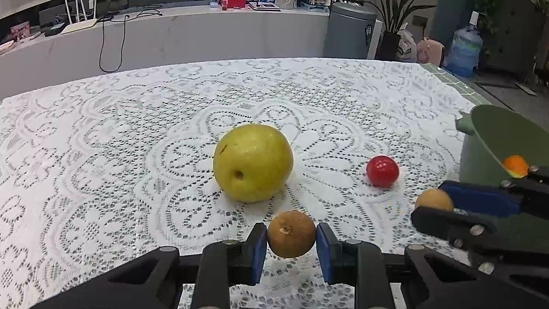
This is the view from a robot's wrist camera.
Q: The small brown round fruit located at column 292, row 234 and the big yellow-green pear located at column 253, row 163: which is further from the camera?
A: the big yellow-green pear
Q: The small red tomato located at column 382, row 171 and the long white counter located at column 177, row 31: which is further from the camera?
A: the long white counter
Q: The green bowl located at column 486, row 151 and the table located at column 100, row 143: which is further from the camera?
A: the table
